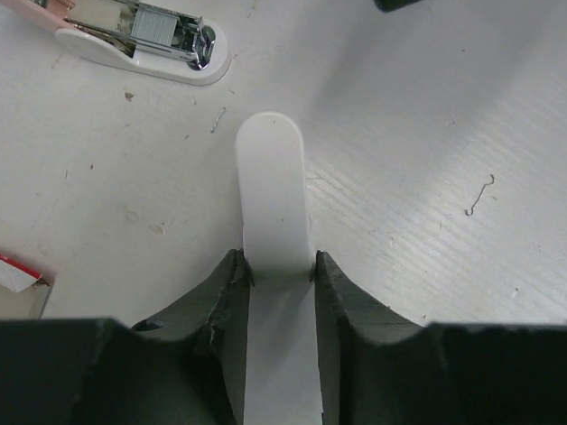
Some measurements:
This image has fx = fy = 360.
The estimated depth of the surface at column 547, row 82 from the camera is 15 centimeters.
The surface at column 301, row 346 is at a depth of 15 centimeters.
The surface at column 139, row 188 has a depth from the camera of 16 centimeters.
